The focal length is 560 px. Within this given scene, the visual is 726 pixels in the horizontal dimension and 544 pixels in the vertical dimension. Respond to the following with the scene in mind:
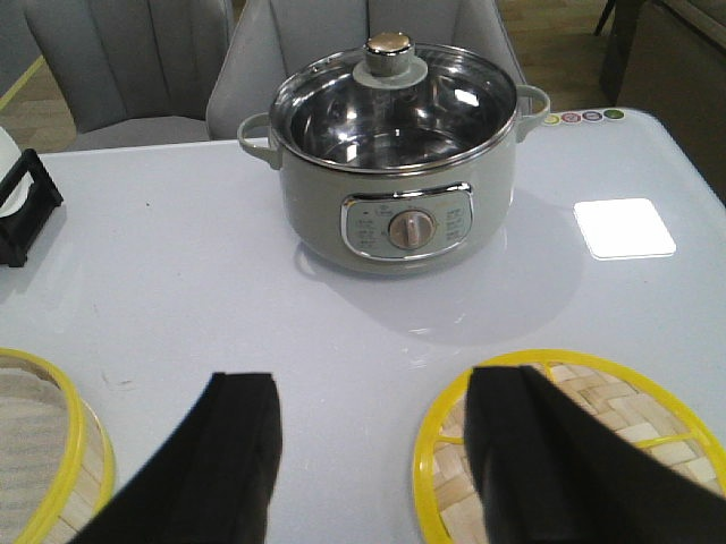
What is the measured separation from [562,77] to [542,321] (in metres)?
2.209

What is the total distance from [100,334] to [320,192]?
0.258 metres

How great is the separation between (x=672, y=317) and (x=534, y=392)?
48.3cm

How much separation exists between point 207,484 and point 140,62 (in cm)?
145.1

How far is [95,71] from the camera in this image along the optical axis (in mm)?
1345

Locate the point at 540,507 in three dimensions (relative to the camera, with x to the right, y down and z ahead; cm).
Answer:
(2.4, 3.3, 7.6)

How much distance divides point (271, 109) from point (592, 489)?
0.514 meters

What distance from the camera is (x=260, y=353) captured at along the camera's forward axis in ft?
1.688

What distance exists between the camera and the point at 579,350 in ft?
1.613

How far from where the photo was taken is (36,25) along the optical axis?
124.5cm

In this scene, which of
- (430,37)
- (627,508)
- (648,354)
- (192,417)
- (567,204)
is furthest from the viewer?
(430,37)

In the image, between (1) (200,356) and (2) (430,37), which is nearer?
(1) (200,356)

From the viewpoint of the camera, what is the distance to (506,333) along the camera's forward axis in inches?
20.08

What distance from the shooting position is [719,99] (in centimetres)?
118.0

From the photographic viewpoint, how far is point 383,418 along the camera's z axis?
0.457 meters

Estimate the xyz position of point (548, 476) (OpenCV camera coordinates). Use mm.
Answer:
(27, 31, 81)

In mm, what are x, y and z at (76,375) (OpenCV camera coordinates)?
(-257, 106, 511)

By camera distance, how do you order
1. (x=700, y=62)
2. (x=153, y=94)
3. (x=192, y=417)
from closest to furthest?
(x=192, y=417) → (x=700, y=62) → (x=153, y=94)

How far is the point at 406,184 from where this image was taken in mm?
468

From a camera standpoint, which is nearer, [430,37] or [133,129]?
[430,37]

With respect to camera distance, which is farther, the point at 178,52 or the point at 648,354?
the point at 178,52

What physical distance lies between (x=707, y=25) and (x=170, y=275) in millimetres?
1244

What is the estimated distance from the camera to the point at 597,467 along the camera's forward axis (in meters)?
0.074
